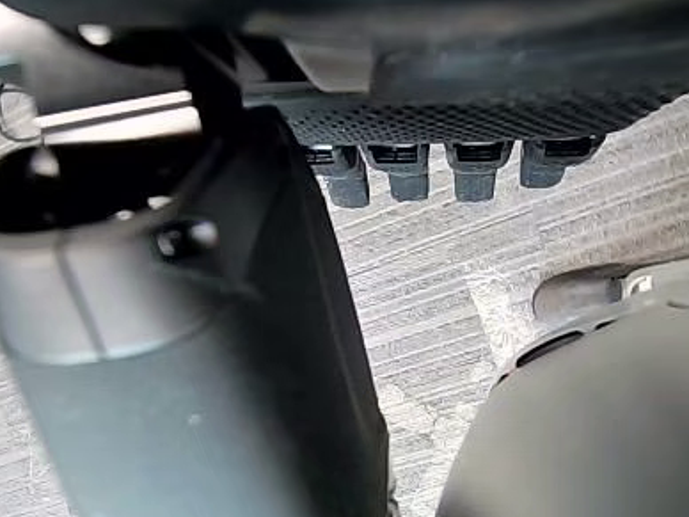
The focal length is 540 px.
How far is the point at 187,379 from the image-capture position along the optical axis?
0.183 feet

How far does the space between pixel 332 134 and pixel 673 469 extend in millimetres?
77

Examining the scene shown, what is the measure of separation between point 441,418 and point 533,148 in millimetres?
573

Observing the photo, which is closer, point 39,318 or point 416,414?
point 39,318

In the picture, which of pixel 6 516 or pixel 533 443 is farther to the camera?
pixel 6 516

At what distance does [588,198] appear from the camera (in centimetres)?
56.0

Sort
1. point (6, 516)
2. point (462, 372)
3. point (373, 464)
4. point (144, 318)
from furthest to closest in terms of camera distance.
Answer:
point (6, 516), point (462, 372), point (373, 464), point (144, 318)

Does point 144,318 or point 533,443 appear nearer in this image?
point 144,318

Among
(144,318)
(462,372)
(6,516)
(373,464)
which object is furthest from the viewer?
(6,516)

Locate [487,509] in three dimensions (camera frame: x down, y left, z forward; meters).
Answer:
(0.042, -0.024, 0.085)

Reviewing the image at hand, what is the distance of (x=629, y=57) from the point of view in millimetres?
56

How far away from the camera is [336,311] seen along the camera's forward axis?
2.81 inches

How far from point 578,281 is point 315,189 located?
0.559 metres

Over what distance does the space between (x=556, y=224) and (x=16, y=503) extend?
84.9cm

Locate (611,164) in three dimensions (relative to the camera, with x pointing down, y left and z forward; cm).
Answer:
(-10.3, -29.0, 55.0)

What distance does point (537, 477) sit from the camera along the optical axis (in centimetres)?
8.4

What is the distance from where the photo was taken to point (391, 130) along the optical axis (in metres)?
0.088

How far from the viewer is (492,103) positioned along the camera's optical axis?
73 mm

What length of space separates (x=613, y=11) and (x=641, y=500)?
70mm

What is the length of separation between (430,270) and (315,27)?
1.916 feet

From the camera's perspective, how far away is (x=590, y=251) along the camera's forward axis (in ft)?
1.840

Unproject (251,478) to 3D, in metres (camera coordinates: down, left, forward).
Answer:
(0.025, 0.010, 0.061)

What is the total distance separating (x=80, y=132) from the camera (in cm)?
6.1
